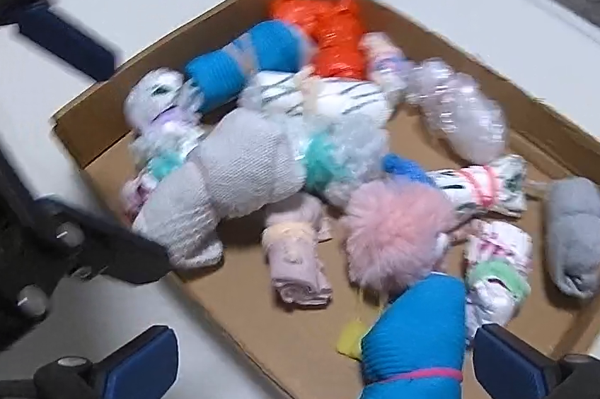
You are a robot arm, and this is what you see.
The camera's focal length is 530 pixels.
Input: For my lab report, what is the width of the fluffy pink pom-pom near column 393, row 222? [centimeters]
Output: Approx. 5.3 centimeters.
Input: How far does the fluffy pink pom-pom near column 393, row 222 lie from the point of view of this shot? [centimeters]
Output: Approx. 25.4 centimeters.
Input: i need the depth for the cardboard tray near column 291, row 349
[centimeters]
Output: Approx. 27.1 centimeters.
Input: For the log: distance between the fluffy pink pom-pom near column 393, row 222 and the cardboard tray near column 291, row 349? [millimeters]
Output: Approx. 87 millimeters.
